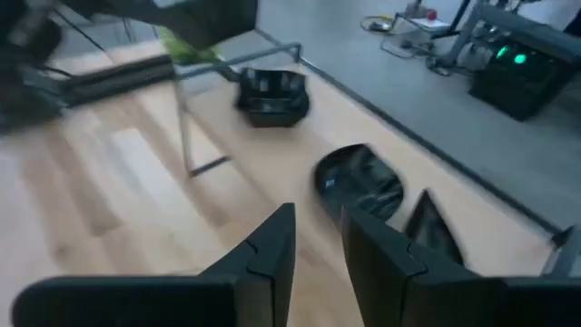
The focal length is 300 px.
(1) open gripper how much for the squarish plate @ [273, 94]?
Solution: 8.5 cm
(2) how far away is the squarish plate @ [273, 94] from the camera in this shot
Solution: 36.2 cm
